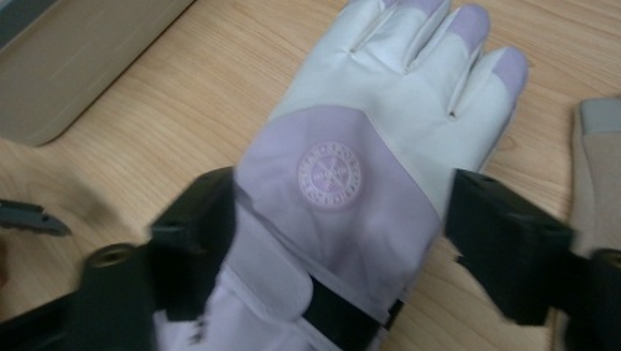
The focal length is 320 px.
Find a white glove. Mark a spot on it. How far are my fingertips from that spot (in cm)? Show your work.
Where the fingertips would meet: at (335, 193), depth ≈ 11.2 cm
White glove: at (391, 114), depth ≈ 14.5 cm
Ahead = object depth - fingertip depth = 14.5 - 11.2 = 3.3 cm
Right of the fingertips ≈ 2.8 cm
Down from the fingertips ≈ -3.4 cm
Distance = √(ahead² + right² + down²) = √(3.3² + 2.8² + (-3.4)²) = 5.5 cm
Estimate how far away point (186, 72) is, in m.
0.262
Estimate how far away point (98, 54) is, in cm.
24.4
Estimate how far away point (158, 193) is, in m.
0.226
